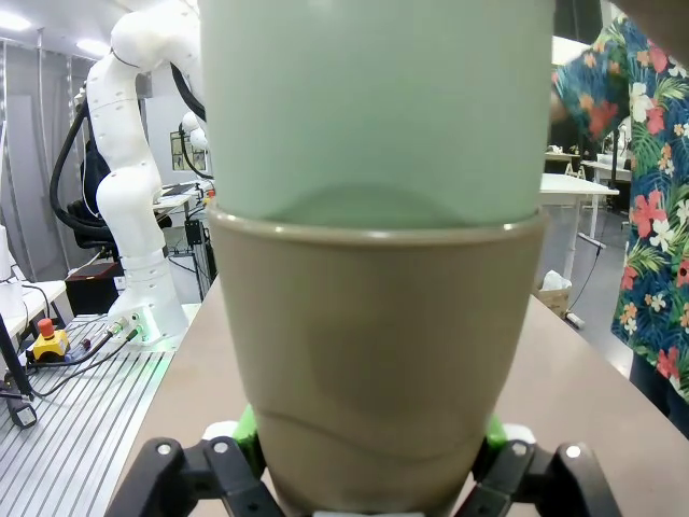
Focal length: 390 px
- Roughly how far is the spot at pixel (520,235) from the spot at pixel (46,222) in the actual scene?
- 4.301 m
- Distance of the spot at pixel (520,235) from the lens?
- 0.061 m
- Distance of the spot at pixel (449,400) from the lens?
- 0.072 m
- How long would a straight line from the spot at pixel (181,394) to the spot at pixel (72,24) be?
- 4.237 m
